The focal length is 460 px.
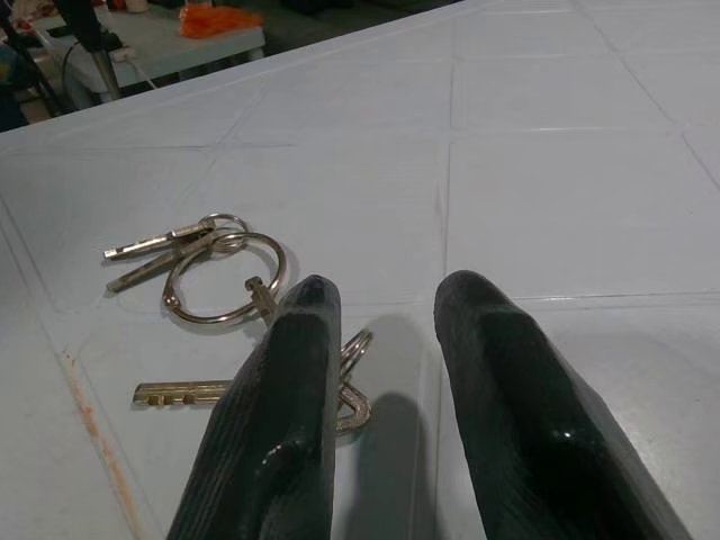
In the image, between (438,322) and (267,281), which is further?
(267,281)

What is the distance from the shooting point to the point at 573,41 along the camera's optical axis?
0.321m

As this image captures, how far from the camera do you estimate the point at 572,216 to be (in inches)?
6.86

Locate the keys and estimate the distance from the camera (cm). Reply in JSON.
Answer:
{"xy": [213, 271], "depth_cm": 15.7}

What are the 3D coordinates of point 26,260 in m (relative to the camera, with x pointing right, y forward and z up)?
(-0.119, 0.165, 0.001)

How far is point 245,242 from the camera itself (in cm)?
16.7

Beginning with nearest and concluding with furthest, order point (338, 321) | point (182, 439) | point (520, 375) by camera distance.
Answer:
point (520, 375) → point (338, 321) → point (182, 439)

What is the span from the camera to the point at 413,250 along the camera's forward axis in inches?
6.38

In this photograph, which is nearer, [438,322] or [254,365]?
[254,365]

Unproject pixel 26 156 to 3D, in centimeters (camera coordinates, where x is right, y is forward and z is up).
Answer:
(-15.6, 21.6, 5.1)

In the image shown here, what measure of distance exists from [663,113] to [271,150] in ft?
0.664

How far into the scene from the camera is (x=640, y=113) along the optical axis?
237mm

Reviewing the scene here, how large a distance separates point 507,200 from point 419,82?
0.124 m

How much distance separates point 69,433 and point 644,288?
17.1 centimetres

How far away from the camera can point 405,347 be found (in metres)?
0.131

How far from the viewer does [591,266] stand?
0.154m

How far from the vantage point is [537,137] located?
0.725 feet

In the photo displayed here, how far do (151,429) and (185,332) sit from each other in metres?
0.031
